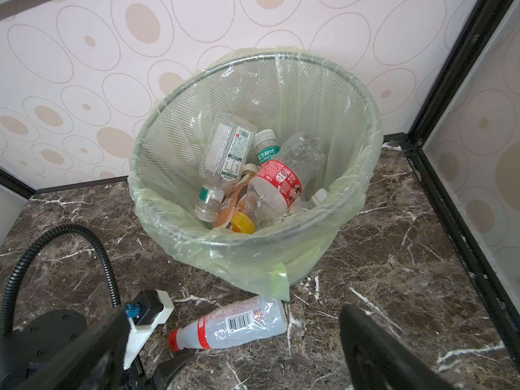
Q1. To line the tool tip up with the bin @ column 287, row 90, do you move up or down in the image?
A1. up

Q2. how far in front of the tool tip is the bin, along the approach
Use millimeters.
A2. 271

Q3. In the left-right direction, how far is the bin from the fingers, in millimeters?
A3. right by 79

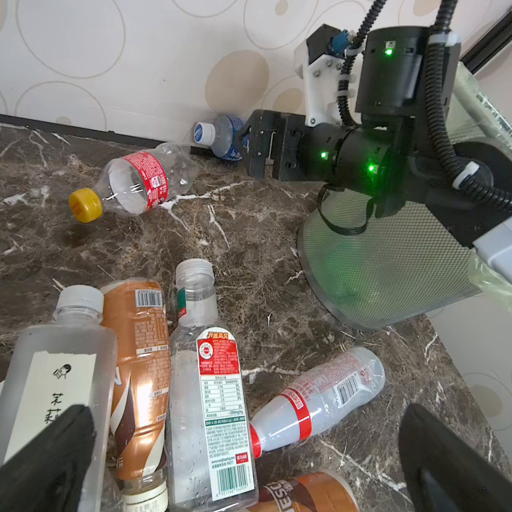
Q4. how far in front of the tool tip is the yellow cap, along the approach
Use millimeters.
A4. 223

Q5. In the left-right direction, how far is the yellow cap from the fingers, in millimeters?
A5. left by 148

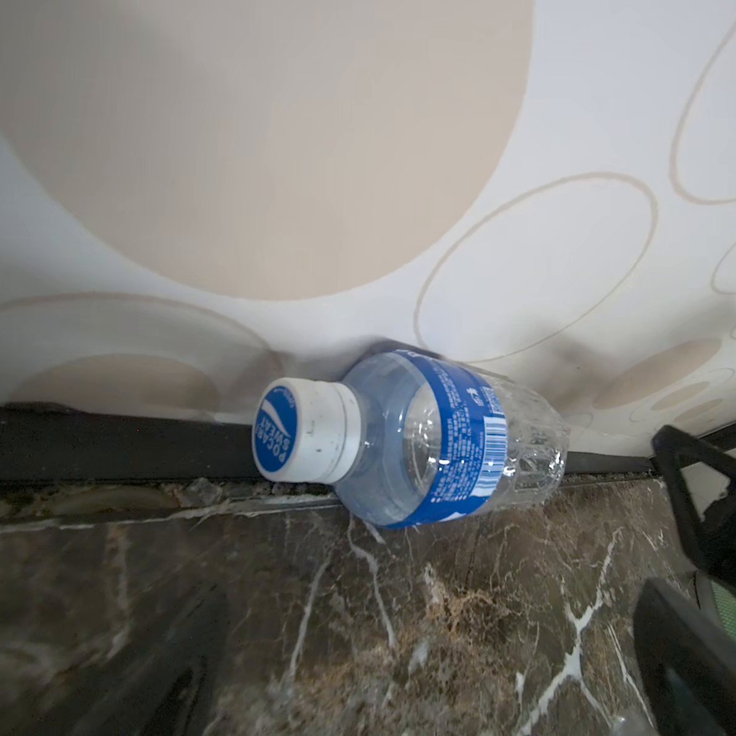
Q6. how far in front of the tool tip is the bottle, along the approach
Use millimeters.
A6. 55

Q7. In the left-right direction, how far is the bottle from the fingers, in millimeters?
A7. right by 2

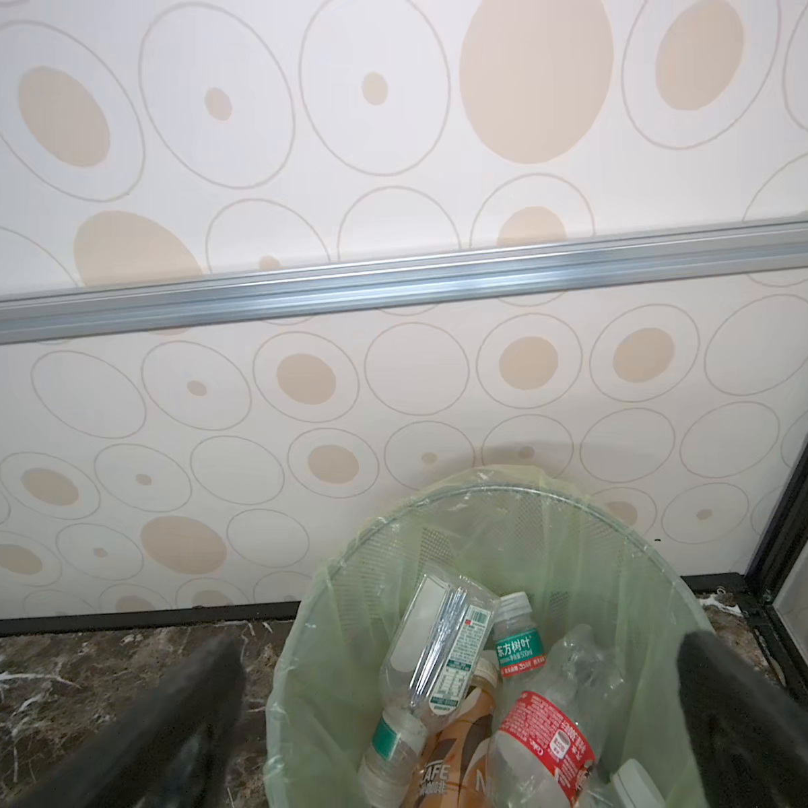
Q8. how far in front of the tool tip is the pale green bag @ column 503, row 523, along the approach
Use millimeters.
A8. 229

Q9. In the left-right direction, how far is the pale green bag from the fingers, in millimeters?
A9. right by 39

